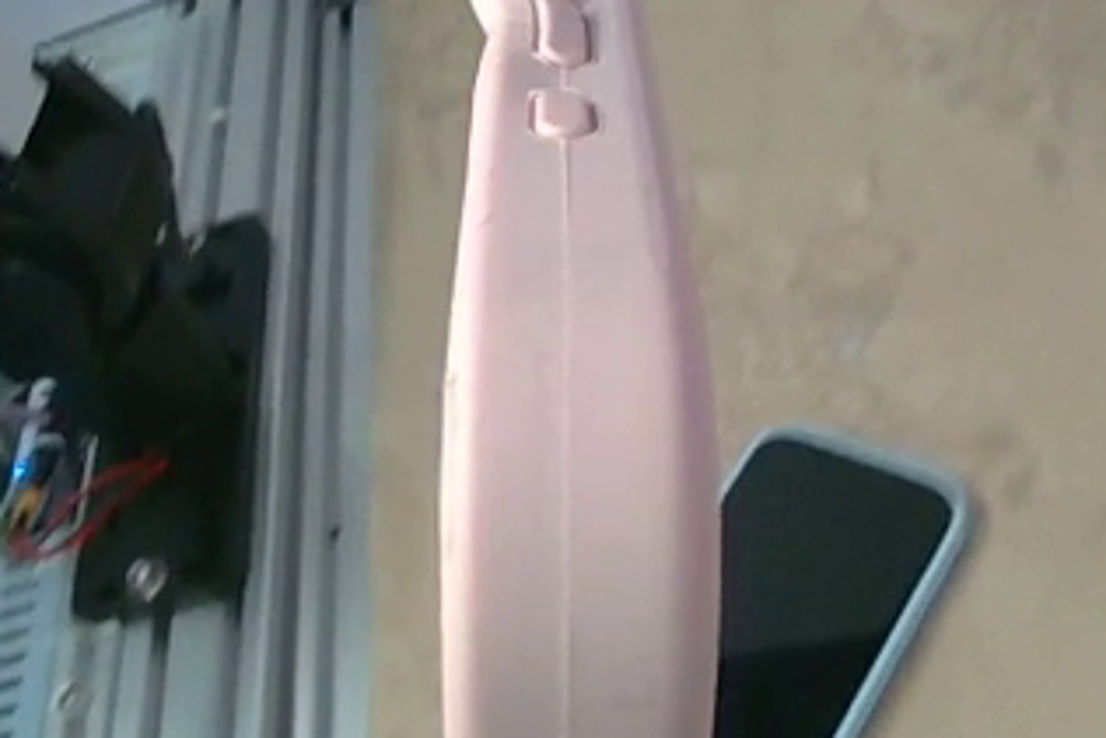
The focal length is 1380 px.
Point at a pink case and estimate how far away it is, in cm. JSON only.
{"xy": [582, 442], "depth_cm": 5.6}
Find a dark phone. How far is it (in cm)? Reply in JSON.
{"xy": [838, 547], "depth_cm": 42.1}
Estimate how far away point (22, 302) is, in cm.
46.5
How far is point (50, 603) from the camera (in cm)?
53.3
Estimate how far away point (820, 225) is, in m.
0.517
